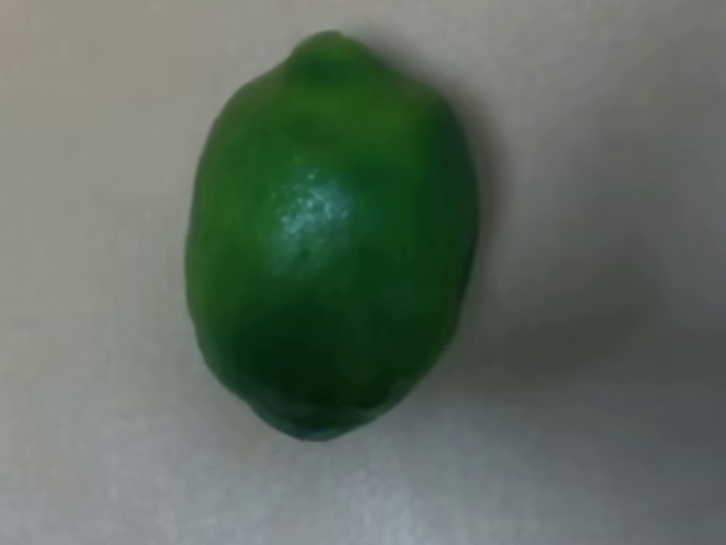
How far apart are point <119, 354> and point <419, 400> in real space, point to point?
Answer:
Approx. 7.4 centimetres
is point <385, 150> behind point <419, 400> depth-wise
(yes/no)
Answer:
No
Report the point-to-point distance between point <212, 399> and point <45, 228>.
Answer:
Approx. 5.6 centimetres
Find the distance between point <83, 347> and the camera.
Answer:
Approx. 24.4 centimetres
